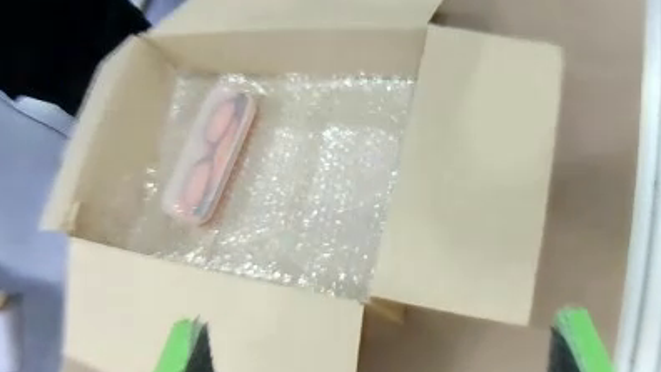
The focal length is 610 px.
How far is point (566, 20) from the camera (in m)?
0.606
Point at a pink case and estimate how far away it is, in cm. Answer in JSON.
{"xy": [211, 152], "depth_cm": 64.8}
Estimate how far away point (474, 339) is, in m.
0.515
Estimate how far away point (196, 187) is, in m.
0.635
